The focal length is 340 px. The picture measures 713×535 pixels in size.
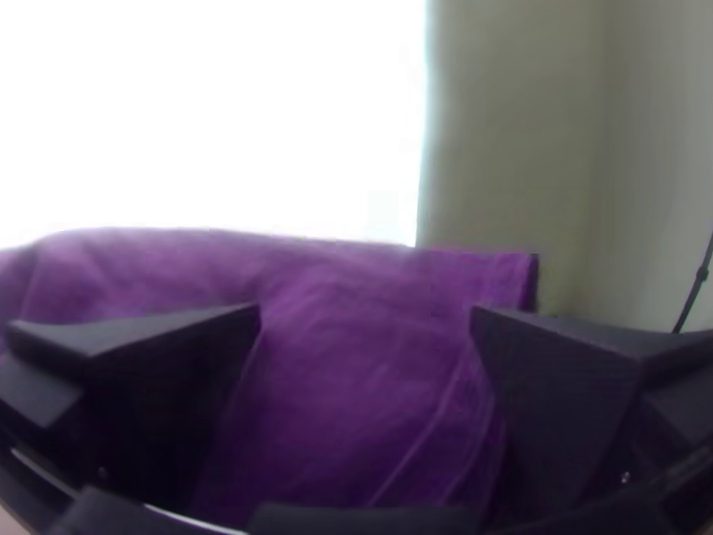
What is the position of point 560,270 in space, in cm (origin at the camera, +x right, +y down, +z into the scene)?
(82.2, 3.5, 119.9)

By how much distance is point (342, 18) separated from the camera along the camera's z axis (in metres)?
0.440

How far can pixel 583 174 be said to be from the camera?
100.2cm

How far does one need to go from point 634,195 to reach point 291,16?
1244mm

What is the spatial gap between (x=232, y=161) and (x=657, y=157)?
1296mm

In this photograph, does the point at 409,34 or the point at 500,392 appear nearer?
the point at 500,392

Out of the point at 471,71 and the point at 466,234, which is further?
the point at 466,234

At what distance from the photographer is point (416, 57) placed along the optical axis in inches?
20.82

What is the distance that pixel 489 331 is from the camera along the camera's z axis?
0.290 ft

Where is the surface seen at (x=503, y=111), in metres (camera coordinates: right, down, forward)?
(0.355, -0.369, 0.702)

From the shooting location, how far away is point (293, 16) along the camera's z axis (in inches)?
16.00

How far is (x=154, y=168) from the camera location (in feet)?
1.382

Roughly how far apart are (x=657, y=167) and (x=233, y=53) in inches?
51.22

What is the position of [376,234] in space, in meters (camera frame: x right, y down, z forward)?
(0.040, -0.065, 0.663)

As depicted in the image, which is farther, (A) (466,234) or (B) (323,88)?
(A) (466,234)

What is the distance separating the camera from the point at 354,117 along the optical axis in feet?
1.755

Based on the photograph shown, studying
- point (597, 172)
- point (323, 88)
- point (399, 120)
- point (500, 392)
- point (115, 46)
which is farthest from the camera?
point (597, 172)

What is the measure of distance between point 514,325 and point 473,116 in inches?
28.34

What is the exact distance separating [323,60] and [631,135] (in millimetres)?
1137

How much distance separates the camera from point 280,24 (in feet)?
1.329

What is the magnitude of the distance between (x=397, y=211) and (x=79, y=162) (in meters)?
0.578

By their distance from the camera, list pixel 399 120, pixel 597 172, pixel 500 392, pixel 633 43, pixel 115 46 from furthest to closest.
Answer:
1. pixel 597 172
2. pixel 633 43
3. pixel 399 120
4. pixel 115 46
5. pixel 500 392

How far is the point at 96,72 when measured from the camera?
1.027 ft
